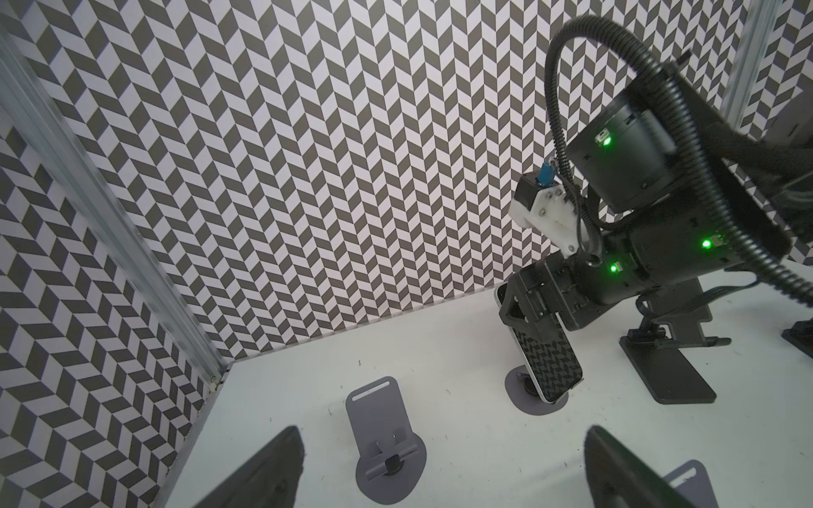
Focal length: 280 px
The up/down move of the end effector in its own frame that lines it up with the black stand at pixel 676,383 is 20 cm down.
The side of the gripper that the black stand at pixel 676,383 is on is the right.
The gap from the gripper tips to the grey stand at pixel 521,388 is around 35 cm.
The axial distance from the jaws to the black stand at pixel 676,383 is 21 cm.
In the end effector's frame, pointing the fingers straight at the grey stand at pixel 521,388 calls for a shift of 13 cm right and 23 cm down.
